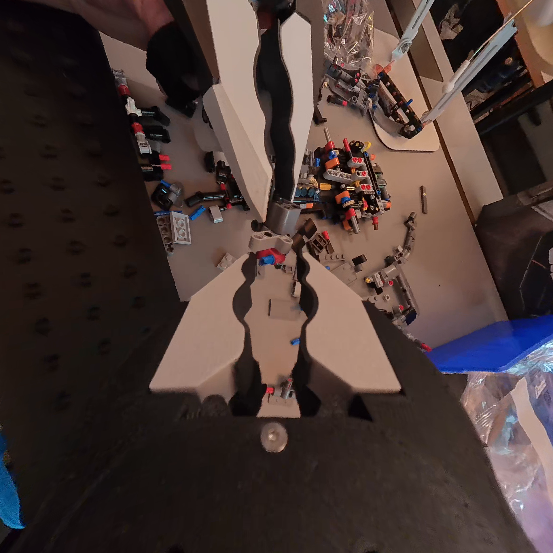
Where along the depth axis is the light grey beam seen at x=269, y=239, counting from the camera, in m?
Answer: 0.129 m
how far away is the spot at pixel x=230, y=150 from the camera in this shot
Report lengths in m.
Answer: 0.115 m
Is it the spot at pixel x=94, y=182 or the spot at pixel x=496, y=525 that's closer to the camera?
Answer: the spot at pixel x=496, y=525
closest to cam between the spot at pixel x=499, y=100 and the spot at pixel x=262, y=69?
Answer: the spot at pixel x=262, y=69
